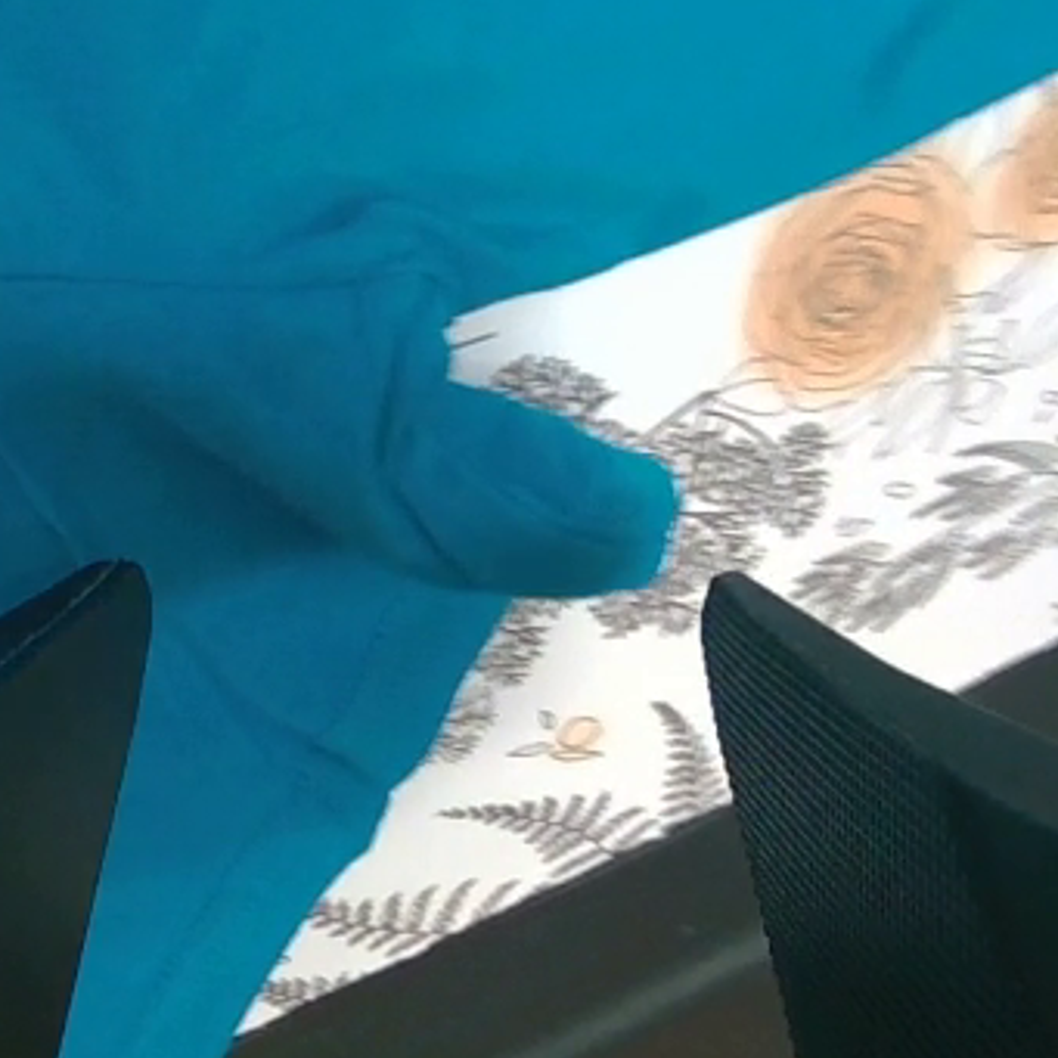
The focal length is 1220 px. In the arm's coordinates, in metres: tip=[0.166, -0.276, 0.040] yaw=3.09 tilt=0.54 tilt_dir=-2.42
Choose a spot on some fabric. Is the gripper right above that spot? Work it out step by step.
Fabric: at (10, 116)
Going straight down, the gripper lands at: (359, 520)
Gap right in the image ≈ -0.036 m
Gap up in the image ≈ 0.057 m
Image right, in the arm's axes = (cos(yaw), sin(yaw)) = (cos(3.09), sin(3.09)) = (-0.999, 0.052)
Image up, in the arm's axes = (-sin(yaw), cos(yaw)) = (-0.052, -0.999)
Move = gap right · image right + gap up · image up = -0.036 · (-0.999, 0.052) + 0.057 · (-0.052, -0.999) = (0.033, -0.059) m
Goal = tip + move = (0.166, -0.276) + (0.033, -0.059) = (0.199, -0.335) m
Distance to move = √(0.033² + (-0.059)²) = 0.068 m
Lined up (within 0.02 m)? 0.068 ≥ 0.02, so no
